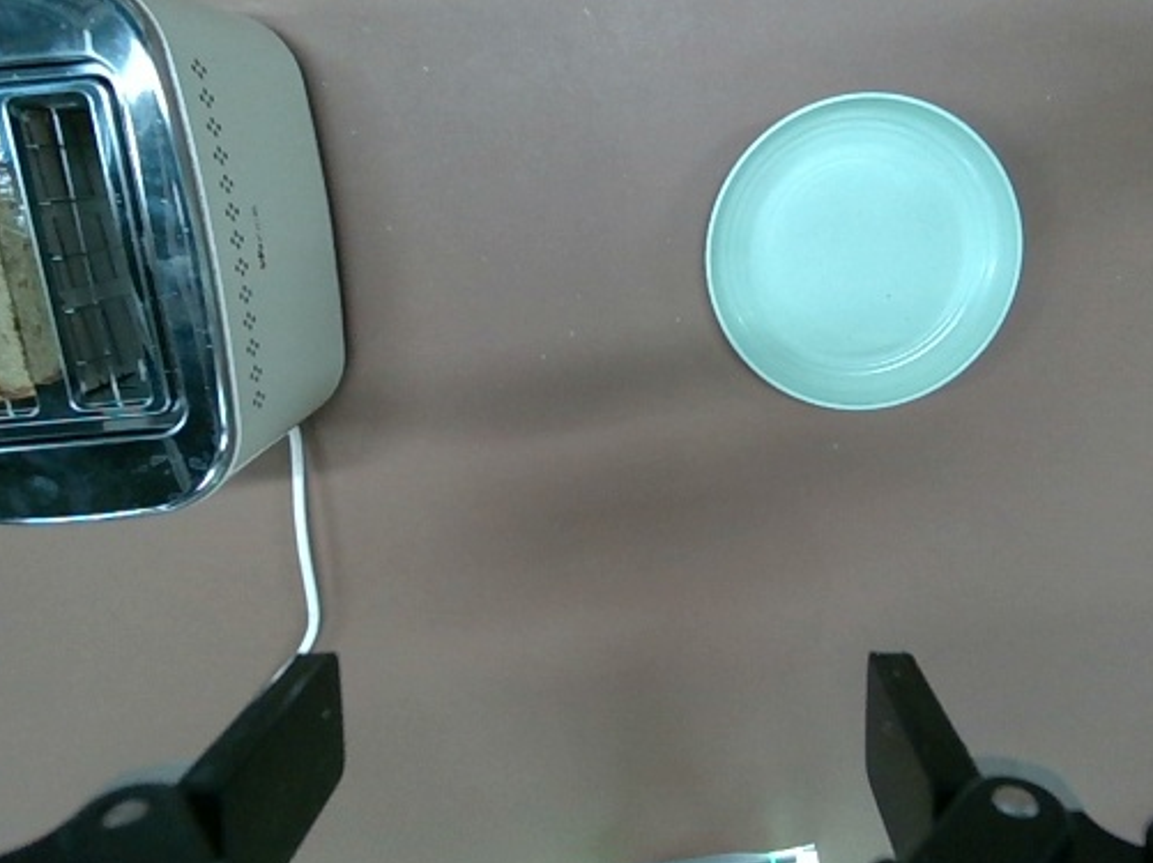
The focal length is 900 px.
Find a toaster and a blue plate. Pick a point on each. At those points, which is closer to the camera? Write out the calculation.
Toaster: at (141, 123), depth ≈ 38.0 cm
Blue plate: at (864, 233), depth ≈ 57.3 cm
Depths: 38.0 < 57.3
Closer: toaster
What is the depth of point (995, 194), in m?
0.56
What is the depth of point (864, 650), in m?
0.64
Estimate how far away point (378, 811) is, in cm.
65.8
